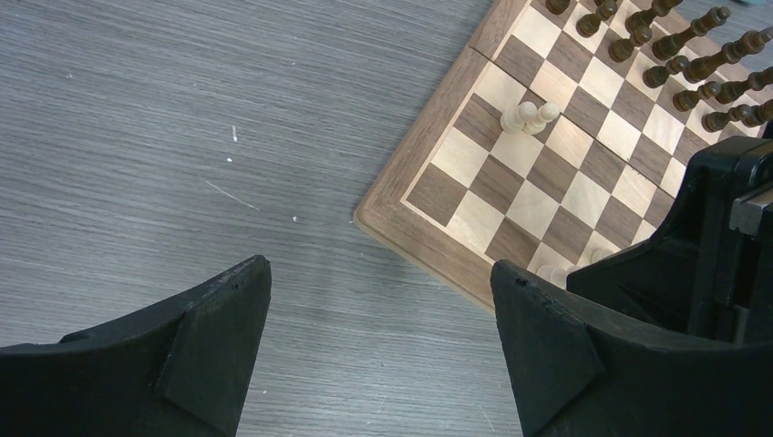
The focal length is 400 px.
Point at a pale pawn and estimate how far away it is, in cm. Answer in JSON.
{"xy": [519, 114], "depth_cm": 24.7}
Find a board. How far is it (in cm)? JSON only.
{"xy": [484, 195], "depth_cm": 25.9}
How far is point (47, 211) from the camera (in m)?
0.23
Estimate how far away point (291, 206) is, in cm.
25.6
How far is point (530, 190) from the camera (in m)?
0.27
